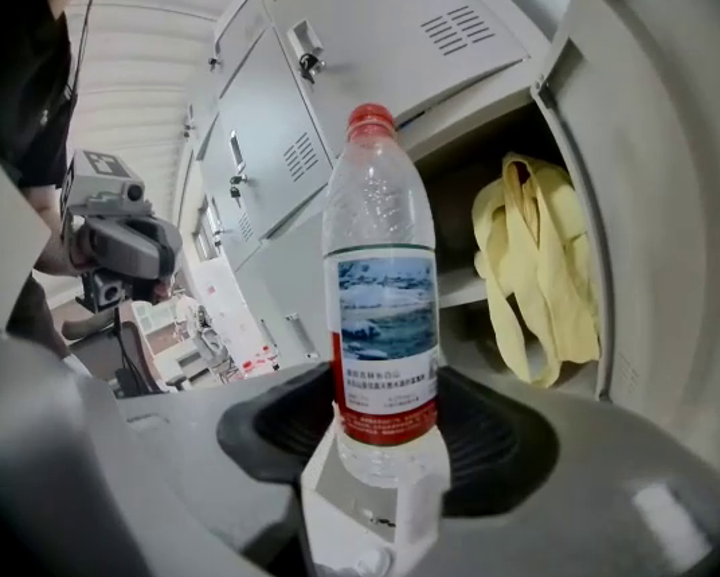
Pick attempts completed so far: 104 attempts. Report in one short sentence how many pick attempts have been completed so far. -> 104 pick attempts have been completed so far.
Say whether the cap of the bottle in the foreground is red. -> Yes, the cap of the foreground bottle is red.
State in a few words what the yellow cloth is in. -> In the open locker
i need the depth for the surface at (523, 292)
In centimeters, please. -> Maybe 23.5 cm.
which one closer to camera, the bottle at (383, 305) or the yellow cloth at (532, 262)? -> The bottle is the nearer one.
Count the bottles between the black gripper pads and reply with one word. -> One
Tell me if the surface at (462, 440) is farther away than the surface at (247, 156). -> Nope
